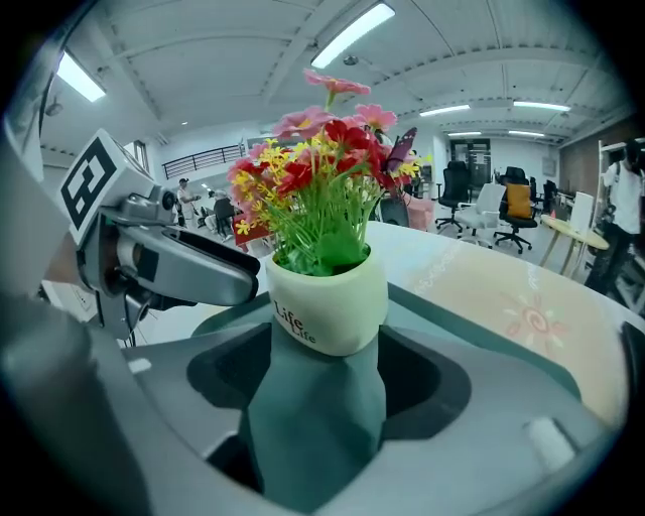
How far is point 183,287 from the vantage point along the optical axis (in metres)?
0.074

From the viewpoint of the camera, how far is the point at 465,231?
6.425 feet

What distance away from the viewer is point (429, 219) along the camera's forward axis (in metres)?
1.631

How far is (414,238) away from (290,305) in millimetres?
326

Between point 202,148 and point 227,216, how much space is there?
6008 millimetres

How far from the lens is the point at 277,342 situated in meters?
0.144

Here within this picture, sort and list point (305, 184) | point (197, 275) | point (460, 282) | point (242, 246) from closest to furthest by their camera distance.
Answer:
point (197, 275), point (305, 184), point (460, 282), point (242, 246)

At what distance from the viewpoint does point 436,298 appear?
6.18 inches

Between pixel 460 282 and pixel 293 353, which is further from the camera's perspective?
pixel 460 282

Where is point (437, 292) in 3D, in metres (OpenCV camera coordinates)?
(0.146, 0.052, 0.165)

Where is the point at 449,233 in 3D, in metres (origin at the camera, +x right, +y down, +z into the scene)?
(2.074, -0.309, 2.078)

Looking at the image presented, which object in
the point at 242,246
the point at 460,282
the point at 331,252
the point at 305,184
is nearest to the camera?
the point at 305,184

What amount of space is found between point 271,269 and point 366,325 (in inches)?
3.72

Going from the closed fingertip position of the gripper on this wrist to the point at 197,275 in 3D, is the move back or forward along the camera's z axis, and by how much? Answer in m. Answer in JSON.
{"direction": "back", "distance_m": 0.030}

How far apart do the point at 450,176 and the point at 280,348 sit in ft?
11.237

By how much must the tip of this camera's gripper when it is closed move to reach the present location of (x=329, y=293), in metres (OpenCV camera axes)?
(0.011, -0.022, 0.004)

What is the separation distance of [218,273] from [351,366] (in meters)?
0.126

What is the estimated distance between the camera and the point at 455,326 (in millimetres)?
114

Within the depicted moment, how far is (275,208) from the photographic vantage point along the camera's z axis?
11.8cm

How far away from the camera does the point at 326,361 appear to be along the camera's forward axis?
120 mm

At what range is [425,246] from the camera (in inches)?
11.06

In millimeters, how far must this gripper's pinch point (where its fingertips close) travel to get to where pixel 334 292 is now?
27

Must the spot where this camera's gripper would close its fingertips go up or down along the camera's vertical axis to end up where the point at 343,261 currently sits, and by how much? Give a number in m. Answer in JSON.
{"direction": "up", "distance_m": 0.045}

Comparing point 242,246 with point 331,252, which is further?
point 242,246

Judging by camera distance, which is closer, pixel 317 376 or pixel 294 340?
pixel 317 376

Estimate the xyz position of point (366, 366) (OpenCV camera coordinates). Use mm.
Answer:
(36, 97, 109)

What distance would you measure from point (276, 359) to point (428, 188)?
6.304m
